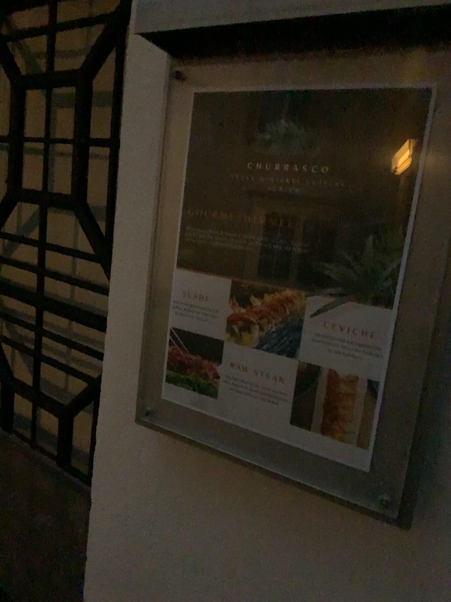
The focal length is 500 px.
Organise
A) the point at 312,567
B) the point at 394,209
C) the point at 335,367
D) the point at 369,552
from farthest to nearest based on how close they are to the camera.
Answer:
the point at 312,567 → the point at 369,552 → the point at 335,367 → the point at 394,209

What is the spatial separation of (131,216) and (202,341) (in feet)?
0.76

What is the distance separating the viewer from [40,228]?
1.50 metres

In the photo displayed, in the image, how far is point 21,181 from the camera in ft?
5.26

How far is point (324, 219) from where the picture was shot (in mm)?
570

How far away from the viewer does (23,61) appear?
5.29 feet

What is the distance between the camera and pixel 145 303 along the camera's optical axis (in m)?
0.75

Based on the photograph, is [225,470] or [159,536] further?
[159,536]

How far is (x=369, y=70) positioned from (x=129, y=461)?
25.8 inches

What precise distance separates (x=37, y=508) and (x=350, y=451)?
134cm

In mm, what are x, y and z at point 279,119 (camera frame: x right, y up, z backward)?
(64, 205, -586)

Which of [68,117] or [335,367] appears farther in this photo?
[68,117]

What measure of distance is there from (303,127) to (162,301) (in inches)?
11.7

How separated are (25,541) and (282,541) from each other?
1.29 meters

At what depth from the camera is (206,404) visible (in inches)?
26.7

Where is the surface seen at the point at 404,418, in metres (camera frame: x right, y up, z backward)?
(0.20, -0.14, -0.55)

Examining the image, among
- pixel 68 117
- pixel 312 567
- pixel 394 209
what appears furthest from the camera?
pixel 68 117

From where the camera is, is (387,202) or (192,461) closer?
(387,202)

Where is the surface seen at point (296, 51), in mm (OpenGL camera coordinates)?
(83, 281, -578)

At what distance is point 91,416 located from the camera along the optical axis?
1621mm

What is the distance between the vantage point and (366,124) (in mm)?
539

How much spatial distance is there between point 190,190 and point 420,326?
334 mm

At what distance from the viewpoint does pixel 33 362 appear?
1661 mm
